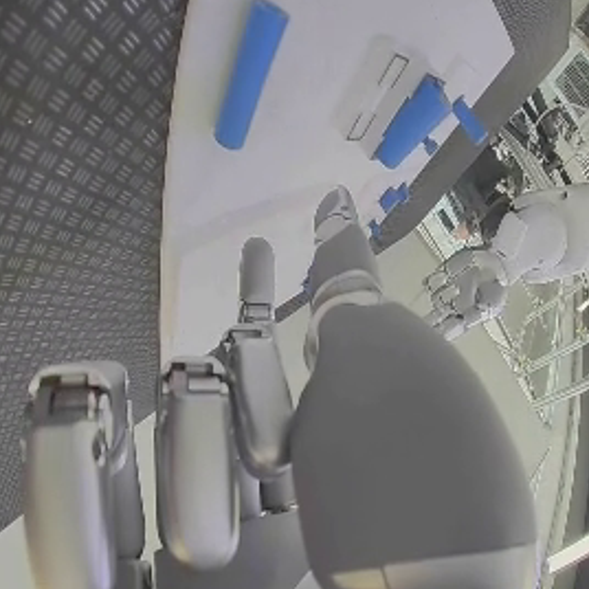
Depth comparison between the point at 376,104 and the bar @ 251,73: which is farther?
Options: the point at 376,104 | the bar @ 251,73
the point at 376,104
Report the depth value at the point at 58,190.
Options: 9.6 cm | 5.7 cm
9.6 cm
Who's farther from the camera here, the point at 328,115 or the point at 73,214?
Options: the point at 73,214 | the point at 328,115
the point at 328,115
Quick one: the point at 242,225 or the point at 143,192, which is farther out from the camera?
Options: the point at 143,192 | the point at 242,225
the point at 242,225
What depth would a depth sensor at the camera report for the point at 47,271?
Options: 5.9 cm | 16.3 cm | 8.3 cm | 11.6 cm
11.6 cm
